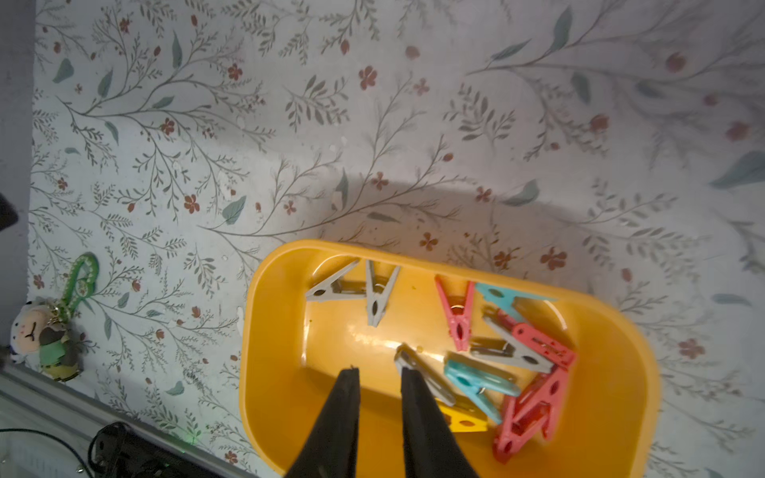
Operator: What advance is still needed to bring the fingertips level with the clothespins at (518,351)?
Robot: 0.083m from the fingertips.
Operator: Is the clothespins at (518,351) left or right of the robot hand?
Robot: Right, I think.
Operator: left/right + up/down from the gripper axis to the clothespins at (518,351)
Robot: It's 0.104m right and 0.077m down.
